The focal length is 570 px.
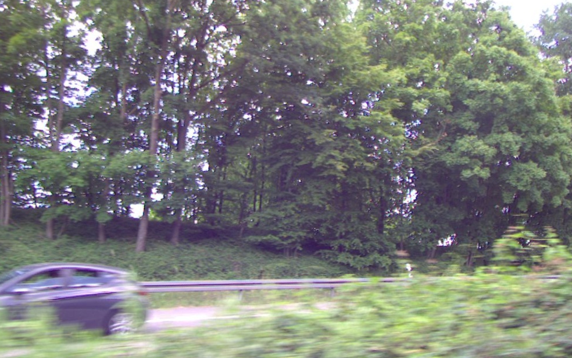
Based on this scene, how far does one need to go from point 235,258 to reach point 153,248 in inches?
146

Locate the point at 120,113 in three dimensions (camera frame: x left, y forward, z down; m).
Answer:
(6.34, 21.64, -2.40)

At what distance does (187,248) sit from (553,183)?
19.2 m

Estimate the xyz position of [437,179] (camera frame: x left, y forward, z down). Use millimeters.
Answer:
(-7341, 29309, 102)

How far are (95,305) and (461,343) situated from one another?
8.34 meters

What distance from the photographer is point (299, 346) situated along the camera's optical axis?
10.5 feet

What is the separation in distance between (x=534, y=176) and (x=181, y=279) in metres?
22.8

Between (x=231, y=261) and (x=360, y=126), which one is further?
(x=360, y=126)

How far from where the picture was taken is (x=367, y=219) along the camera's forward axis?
26093mm

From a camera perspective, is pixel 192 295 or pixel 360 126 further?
pixel 360 126

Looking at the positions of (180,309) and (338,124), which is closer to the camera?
(180,309)

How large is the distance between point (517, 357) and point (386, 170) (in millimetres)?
20691

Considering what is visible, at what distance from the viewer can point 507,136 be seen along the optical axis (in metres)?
26.9

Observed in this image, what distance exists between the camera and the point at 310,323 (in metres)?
3.77

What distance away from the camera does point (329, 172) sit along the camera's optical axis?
82.3ft

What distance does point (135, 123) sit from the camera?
21.8 metres

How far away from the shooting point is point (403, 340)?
386cm

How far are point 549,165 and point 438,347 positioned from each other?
1126 inches

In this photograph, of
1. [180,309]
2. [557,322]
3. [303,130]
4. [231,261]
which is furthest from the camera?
[303,130]

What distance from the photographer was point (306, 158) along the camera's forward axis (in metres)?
25.1

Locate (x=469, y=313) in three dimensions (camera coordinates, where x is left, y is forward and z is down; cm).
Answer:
(-118, 380, 84)

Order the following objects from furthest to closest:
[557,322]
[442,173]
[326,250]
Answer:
[442,173] → [326,250] → [557,322]

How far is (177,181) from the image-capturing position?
20.6 metres
